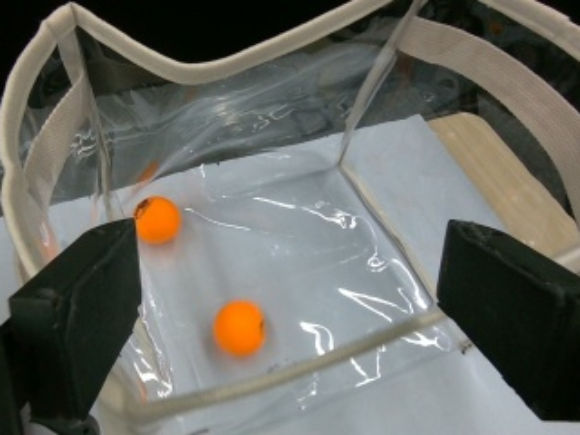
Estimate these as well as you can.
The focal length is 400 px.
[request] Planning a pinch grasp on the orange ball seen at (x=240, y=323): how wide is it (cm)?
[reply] 3.7 cm
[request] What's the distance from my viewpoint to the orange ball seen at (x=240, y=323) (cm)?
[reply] 28.6 cm
